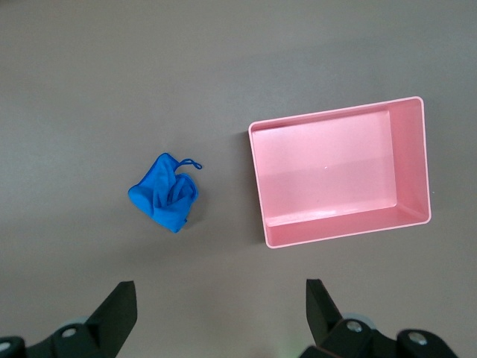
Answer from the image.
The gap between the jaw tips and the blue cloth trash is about 446 millimeters.
